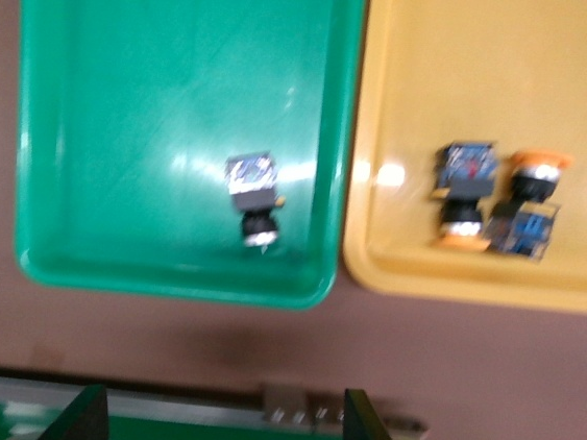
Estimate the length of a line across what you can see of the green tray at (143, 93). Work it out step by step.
True span ≈ 25.2 cm
Opposite edges: (18, 145), (349, 154)
Apparent span = √((349 - 18)² + (154 - 145)²) = 331 px
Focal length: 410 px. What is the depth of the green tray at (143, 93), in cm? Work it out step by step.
Distance from the camera = focal length · true span / apparent span = 410 · 25.2 / 331 = 31.2 cm
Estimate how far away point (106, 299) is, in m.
0.34
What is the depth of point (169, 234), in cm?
33.2
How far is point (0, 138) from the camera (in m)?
0.33
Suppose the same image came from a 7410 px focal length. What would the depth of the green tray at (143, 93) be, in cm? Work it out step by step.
Distance from the camera = focal length · true span / apparent span = 7410 · 25.2 / 331 = 564.1 cm
